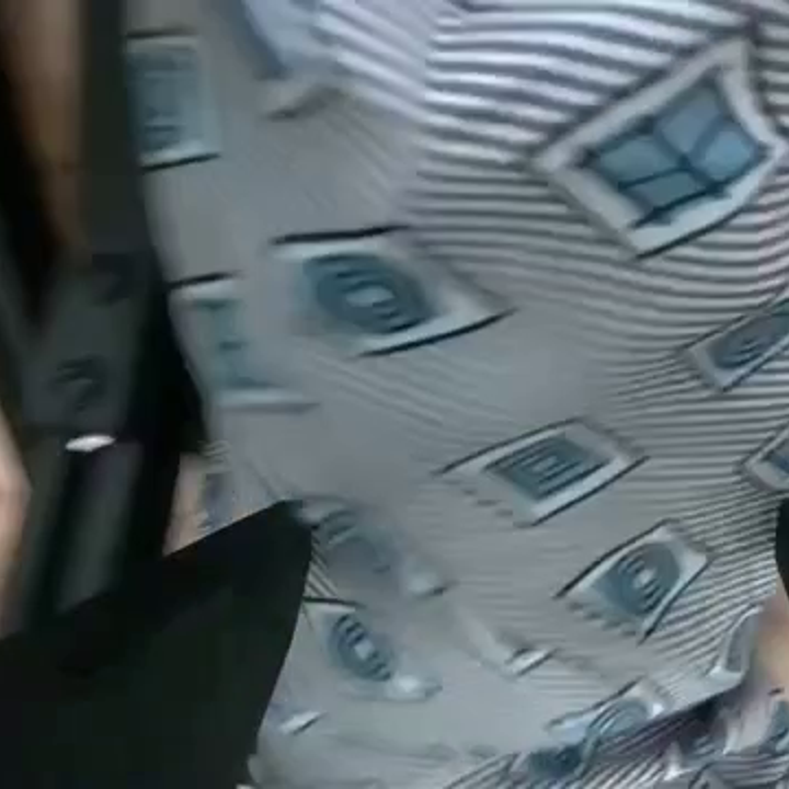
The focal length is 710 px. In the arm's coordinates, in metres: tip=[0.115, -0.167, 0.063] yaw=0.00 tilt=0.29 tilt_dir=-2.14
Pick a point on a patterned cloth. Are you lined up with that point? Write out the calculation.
Patterned cloth: at (518, 207)
Spot straight below the gripper: (549, 524)
Offset right in the image ≈ -0.003 m
Offset up in the image ≈ 0.058 m
Image right, in the arm's axes = (cos(yaw), sin(yaw)) = (cos(0.00), sin(0.00)) = (1.000, 0.000)
Image up, in the arm's axes = (-sin(yaw), cos(yaw)) = (0.000, 1.000)
Move = offset right × image right + offset up × image up = -0.003 × (1.000, 0.000) + 0.058 × (0.000, 1.000) = (-0.003, 0.058) m
New position = tip + move = (0.115, -0.167) + (-0.003, 0.058) = (0.112, -0.109) m
Length of the move = √((-0.003)² + 0.058²) = 0.058 m
Lined up (within 0.02 m)? 0.058 ≥ 0.02, so no
